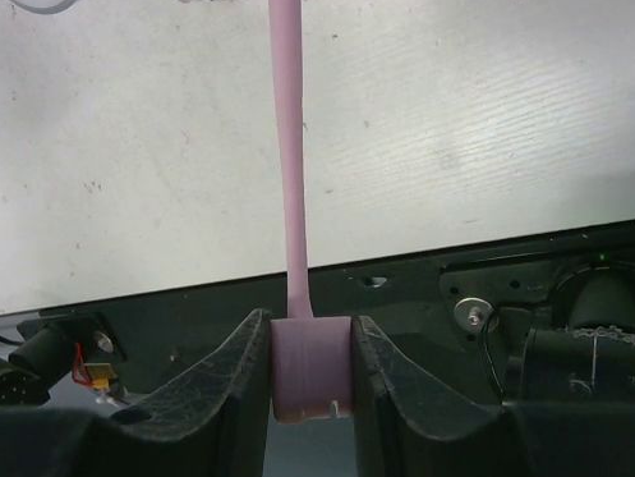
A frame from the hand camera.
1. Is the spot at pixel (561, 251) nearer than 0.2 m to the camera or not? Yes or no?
No
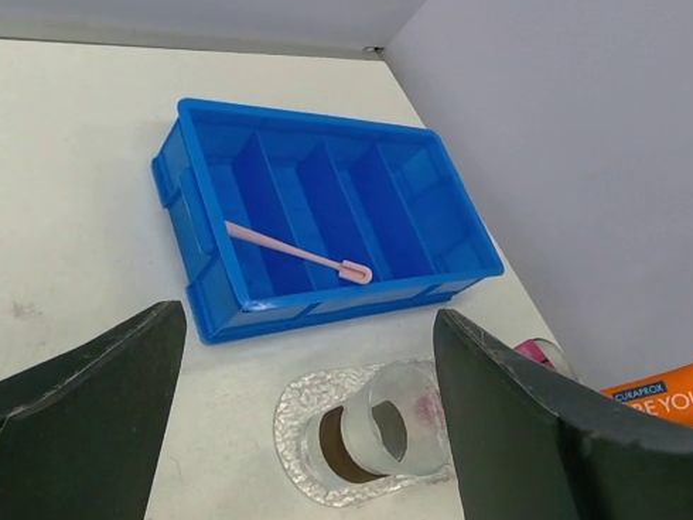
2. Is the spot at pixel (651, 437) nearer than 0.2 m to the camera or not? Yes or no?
Yes
